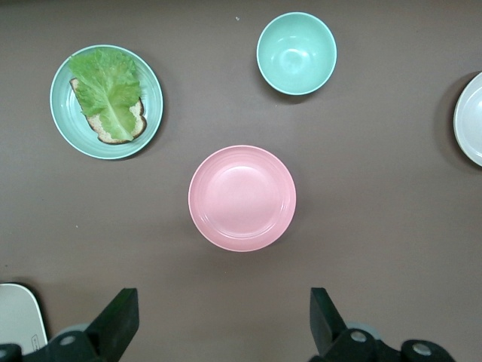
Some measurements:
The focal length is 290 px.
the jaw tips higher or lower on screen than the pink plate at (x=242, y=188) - Lower.
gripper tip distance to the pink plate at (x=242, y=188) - 40 cm.
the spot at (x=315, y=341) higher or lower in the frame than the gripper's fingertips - Lower.
